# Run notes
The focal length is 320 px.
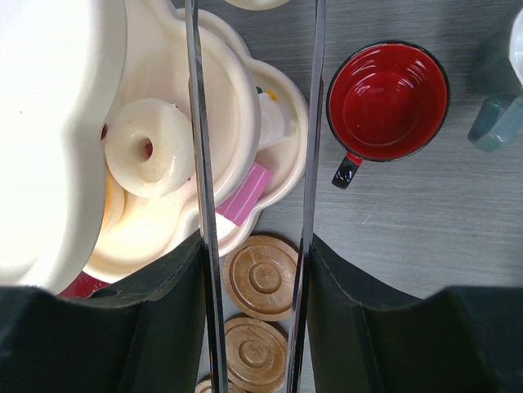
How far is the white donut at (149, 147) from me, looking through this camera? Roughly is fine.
Maybe 224 mm.
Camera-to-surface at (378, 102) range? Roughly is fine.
Roughly 314 mm.
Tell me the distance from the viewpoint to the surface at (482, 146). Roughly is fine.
About 225 mm from the camera.
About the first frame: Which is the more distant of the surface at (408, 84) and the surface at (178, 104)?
The surface at (408, 84) is more distant.
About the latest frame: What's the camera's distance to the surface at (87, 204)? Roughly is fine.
131 mm or so.
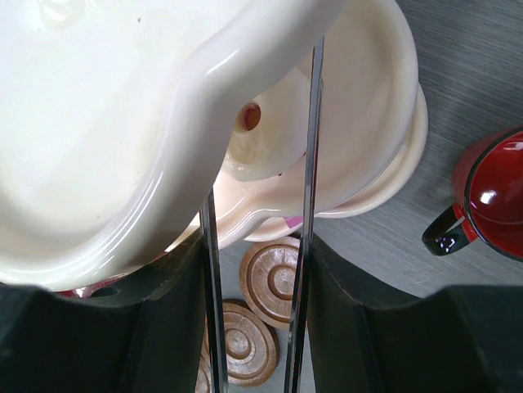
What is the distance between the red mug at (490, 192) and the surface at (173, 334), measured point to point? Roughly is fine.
They're about 284 mm apart.
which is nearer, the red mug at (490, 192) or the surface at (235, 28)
The surface at (235, 28).
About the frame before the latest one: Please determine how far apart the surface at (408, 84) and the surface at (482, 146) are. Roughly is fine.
Close to 97 mm.
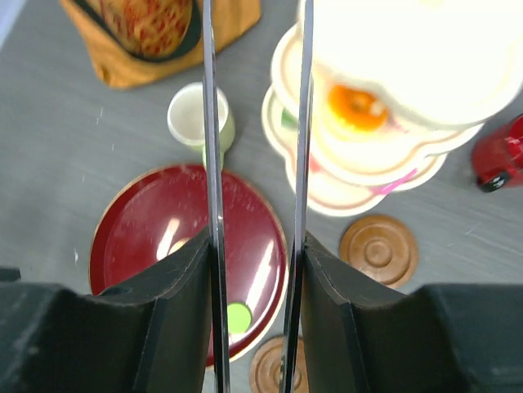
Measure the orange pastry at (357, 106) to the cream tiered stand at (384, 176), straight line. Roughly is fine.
It comes to 78 mm.
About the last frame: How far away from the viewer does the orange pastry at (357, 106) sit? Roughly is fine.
Roughly 330 mm.
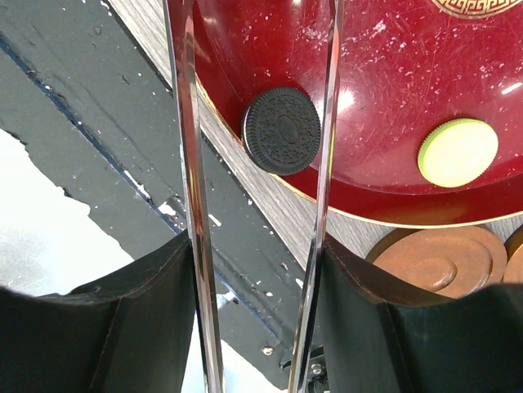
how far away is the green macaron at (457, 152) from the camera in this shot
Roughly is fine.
Maybe 191 mm.
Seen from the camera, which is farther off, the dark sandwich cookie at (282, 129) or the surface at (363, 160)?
The surface at (363, 160) is the farther one.
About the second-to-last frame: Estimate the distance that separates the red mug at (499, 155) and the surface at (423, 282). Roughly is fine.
It's about 195 mm.
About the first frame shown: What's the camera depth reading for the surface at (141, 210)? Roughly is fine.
I'd estimate 251 mm.
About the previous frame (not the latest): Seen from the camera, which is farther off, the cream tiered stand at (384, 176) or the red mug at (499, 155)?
My answer is the red mug.
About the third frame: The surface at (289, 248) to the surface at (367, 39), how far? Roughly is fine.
Just about 308 mm.
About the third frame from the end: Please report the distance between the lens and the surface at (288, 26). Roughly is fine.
80 mm from the camera.
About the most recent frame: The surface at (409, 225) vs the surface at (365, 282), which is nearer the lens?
The surface at (365, 282), it seems.
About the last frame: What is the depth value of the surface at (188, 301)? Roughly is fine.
118 mm, roughly.
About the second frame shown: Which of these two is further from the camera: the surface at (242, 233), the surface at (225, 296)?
the surface at (225, 296)
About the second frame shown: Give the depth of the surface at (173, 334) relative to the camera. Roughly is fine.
Close to 85 mm.
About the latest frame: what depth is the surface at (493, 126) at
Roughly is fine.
About 190 mm from the camera.
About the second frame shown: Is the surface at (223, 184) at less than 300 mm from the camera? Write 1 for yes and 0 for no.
1
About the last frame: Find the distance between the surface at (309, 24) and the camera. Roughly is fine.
Close to 160 mm.
